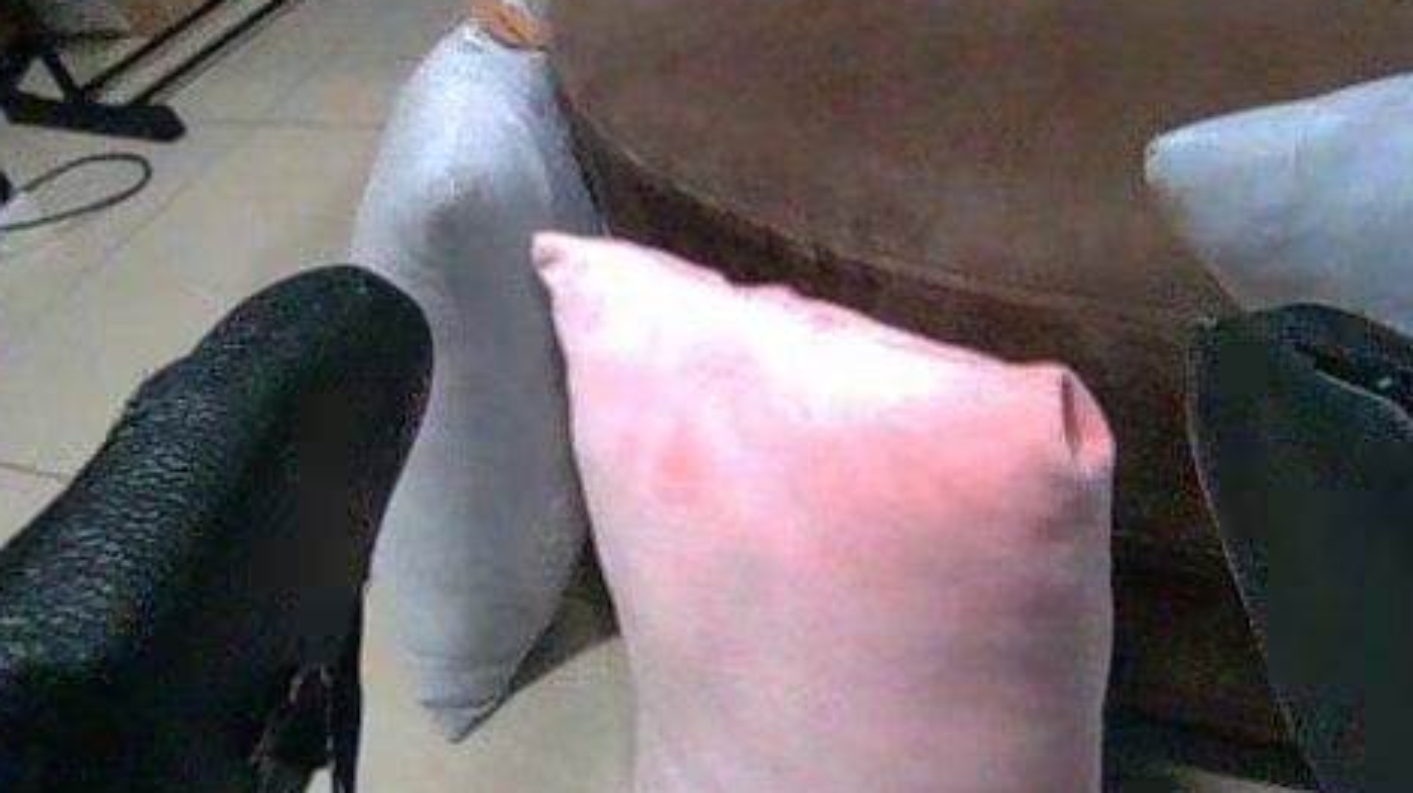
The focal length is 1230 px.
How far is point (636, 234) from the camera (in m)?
0.635
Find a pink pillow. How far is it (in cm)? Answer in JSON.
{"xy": [851, 513], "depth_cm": 43.3}
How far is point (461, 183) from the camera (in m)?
0.605
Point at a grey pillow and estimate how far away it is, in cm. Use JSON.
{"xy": [476, 174], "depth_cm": 61.0}
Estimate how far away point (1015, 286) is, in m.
0.463
